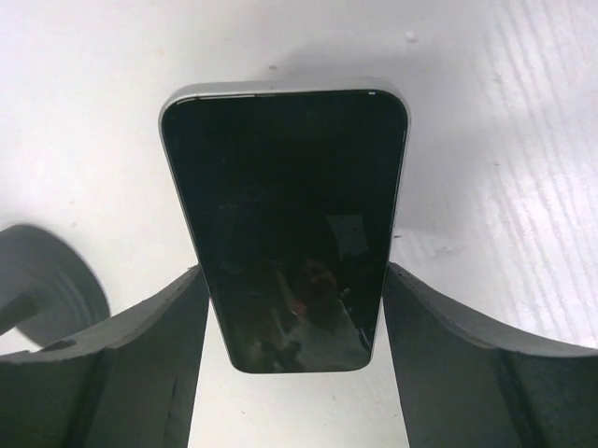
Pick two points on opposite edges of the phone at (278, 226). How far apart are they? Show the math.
Real size ~ 6.9 cm
Edge pixels: (188, 229), (393, 224)
Apparent size = sqrt((393 - 188)**2 + (229 - 224)**2) = 205 px
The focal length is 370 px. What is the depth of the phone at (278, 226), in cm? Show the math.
Distance from the camera = focal length * real size / apparent size = 370 * 6.9 / 205 = 12.5 cm
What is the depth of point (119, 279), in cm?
25.5
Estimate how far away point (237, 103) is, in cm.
9.8
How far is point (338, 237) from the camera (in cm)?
12.4
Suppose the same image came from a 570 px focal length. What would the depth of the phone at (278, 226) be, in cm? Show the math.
Distance from the camera = focal length * real size / apparent size = 570 * 6.9 / 205 = 19.2 cm
